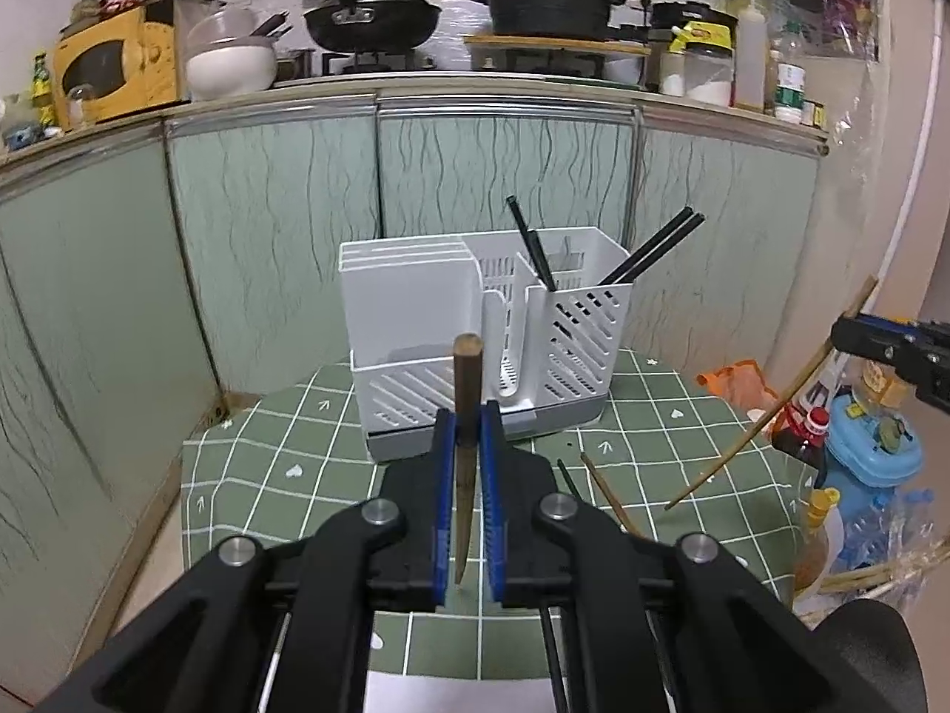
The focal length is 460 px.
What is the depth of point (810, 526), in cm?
44.8
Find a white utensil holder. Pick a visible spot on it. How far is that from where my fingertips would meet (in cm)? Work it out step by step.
Where the fingertips would meet: at (461, 431), depth ~ 13.1 cm
White utensil holder: at (410, 292), depth ~ 34.9 cm
Ahead = object depth - fingertip depth = 34.9 - 13.1 = 21.8 cm
Right of the fingertips ~ -4.0 cm
Down from the fingertips ~ -5.0 cm
Distance = sqrt(ahead**2 + right**2 + down**2) = sqrt(21.8**2 + (-4.0)**2 + (-5.0)**2) = 22.7 cm
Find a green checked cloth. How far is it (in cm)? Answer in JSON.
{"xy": [274, 469], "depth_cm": 37.7}
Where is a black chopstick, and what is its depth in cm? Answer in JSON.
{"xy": [665, 232], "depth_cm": 33.8}
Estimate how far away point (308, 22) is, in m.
0.823
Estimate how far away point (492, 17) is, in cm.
90.0
